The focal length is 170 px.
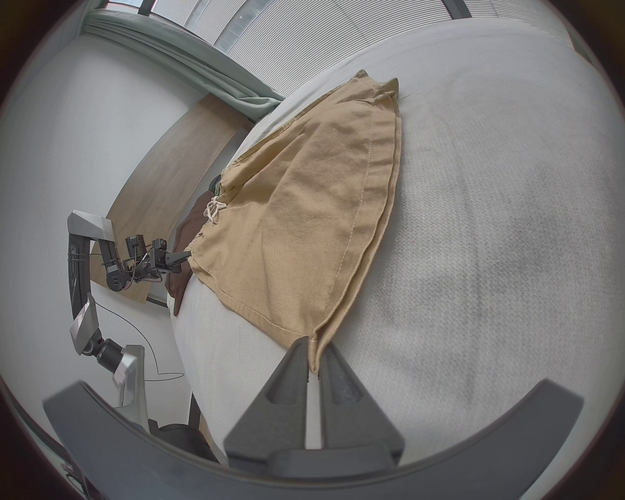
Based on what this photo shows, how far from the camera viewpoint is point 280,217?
14.7cm

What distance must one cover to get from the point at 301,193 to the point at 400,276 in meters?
0.101

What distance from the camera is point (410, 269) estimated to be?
0.263 feet

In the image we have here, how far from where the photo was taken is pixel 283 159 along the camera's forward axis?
18.8 centimetres

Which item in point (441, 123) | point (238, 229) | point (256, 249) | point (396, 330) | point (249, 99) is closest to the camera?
point (396, 330)

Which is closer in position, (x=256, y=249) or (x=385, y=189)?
(x=385, y=189)

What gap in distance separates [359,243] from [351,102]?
0.510ft

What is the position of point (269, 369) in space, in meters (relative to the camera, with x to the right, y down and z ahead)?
(-0.033, 0.093, 0.113)

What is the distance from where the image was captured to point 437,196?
8.3 centimetres

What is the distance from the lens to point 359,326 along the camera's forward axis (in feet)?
0.283

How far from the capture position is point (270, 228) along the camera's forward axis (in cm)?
15.2

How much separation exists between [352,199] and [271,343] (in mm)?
127

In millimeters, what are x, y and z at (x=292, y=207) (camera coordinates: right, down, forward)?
(-17, -37, 142)

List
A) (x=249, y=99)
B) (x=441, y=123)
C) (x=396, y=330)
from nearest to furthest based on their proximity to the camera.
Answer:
(x=396, y=330)
(x=441, y=123)
(x=249, y=99)

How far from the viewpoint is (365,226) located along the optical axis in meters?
0.101

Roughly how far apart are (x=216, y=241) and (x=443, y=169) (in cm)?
33.0

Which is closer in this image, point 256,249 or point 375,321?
point 375,321

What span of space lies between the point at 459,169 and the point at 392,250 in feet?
0.225

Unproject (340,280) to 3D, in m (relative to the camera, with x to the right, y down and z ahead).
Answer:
(0.017, 0.018, 0.099)

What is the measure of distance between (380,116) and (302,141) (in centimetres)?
8.7

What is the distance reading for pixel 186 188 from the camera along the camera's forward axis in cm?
83.1

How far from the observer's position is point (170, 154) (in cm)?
75.0

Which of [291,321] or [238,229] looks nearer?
[291,321]
